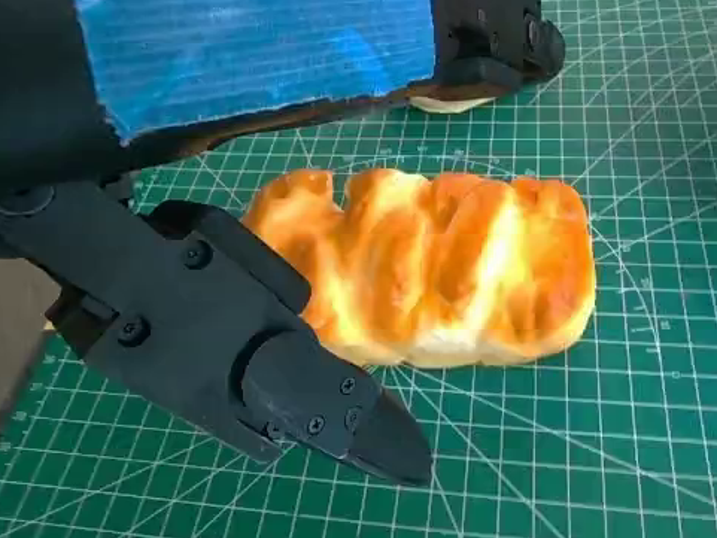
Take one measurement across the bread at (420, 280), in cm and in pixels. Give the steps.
Real span ≈ 5.9 cm
Edges: (420, 176), (420, 367)
Span in the image = 367 - 176 = 191 px
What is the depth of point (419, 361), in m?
0.177
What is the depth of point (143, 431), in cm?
18.5
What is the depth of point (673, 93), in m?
0.248
